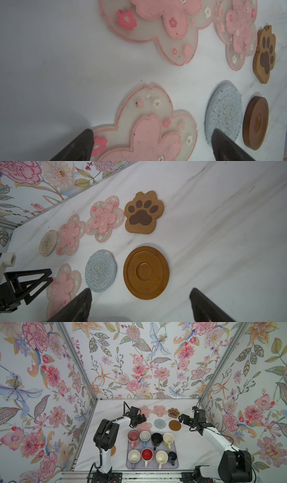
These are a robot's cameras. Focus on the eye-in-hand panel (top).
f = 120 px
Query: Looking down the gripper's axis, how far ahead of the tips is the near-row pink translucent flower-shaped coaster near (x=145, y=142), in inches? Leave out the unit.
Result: 0.8
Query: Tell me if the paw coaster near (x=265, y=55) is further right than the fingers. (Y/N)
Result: Y
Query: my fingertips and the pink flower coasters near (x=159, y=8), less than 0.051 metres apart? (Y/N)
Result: N
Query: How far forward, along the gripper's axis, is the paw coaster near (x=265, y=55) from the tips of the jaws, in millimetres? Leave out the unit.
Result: 196
